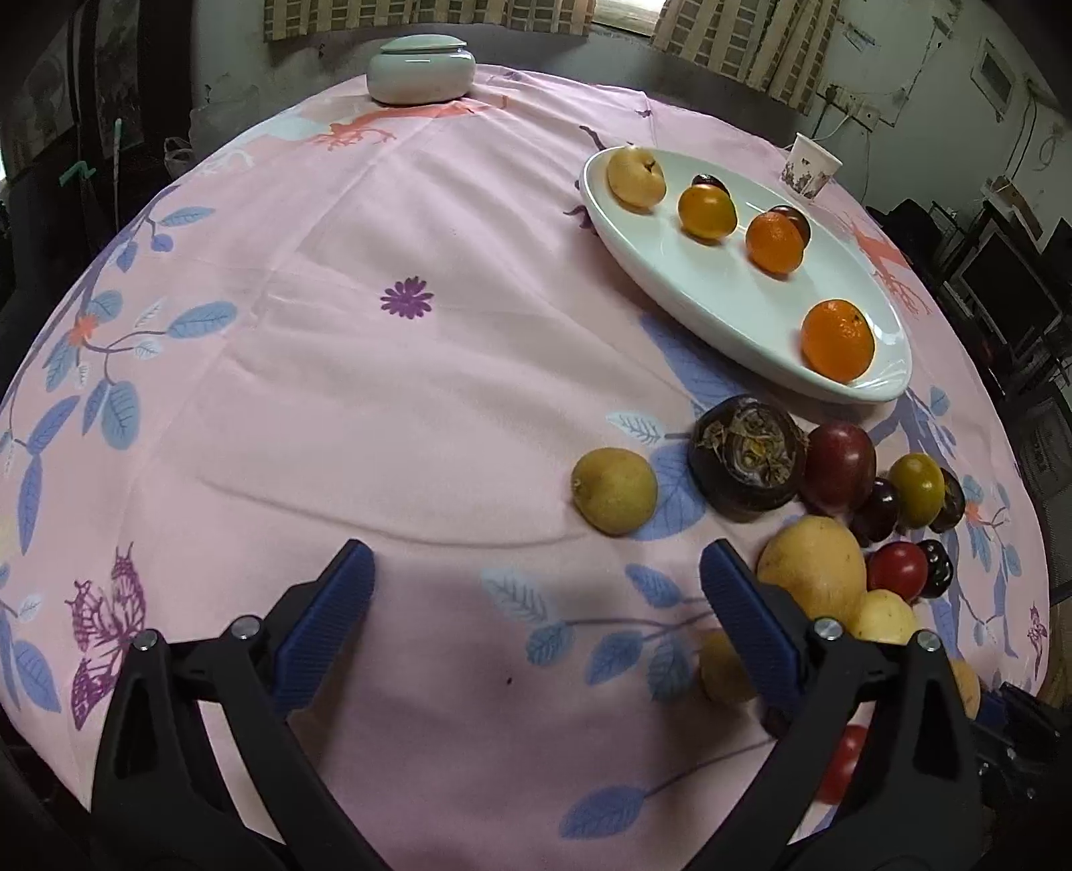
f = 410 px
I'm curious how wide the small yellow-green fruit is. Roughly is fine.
Something like 27 mm.
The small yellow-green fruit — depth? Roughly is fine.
Around 120 mm.
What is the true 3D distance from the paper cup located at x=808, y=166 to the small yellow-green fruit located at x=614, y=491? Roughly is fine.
Approximately 521 mm.
